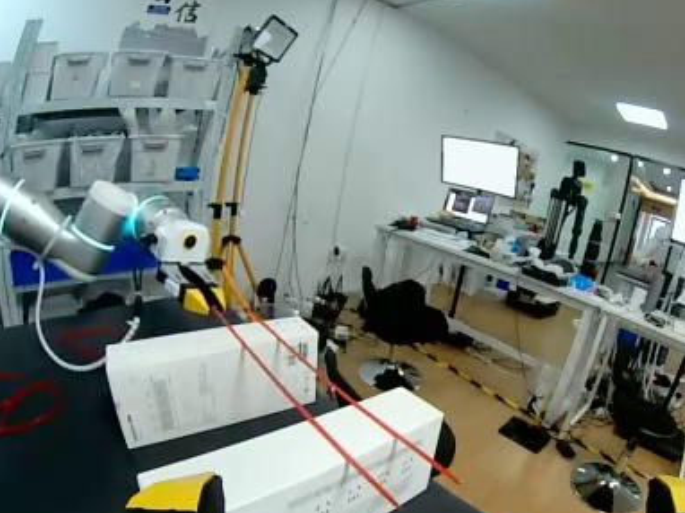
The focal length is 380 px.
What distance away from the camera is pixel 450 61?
3.324 meters

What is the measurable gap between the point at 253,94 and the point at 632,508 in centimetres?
278.9

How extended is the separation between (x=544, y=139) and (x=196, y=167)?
15.033 feet

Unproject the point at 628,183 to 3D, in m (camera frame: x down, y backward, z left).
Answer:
(-1.237, -4.221, -3.951)

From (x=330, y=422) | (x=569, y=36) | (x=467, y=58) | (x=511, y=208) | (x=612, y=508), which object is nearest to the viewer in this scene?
(x=330, y=422)

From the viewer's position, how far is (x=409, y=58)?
10.028 ft

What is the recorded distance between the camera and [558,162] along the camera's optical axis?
16.448ft

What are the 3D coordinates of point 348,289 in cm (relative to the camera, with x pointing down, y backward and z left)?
(29.0, -333.7, -5.5)

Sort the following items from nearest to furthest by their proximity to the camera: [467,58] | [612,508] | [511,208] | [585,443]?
[612,508] → [585,443] → [467,58] → [511,208]

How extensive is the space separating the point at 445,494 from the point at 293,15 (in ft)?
9.613

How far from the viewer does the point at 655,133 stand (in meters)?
3.468

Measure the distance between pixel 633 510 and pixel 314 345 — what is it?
5.150 feet

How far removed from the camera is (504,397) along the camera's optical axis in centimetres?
191.7

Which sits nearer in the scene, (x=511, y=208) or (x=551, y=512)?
(x=551, y=512)

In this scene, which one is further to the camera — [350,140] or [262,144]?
[350,140]

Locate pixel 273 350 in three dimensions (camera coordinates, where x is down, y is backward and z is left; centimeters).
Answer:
(11.3, -45.9, 8.9)

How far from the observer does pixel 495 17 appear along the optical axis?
249.7cm

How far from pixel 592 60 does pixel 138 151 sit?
3.497m

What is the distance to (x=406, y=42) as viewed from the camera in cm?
298.7

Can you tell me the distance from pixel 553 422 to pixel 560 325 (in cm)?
194.6

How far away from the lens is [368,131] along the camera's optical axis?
10.018 ft

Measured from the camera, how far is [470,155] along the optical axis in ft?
7.902

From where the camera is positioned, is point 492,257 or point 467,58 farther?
point 467,58
